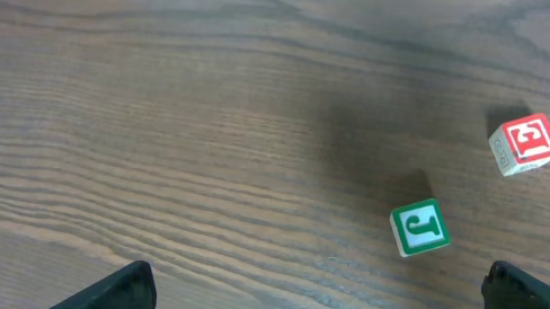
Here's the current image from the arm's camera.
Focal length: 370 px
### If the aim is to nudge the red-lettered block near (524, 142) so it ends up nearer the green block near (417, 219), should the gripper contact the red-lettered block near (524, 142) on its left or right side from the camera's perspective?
right

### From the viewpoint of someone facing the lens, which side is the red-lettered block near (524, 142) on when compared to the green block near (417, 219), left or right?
left

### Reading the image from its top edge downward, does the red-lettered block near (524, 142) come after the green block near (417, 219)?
no

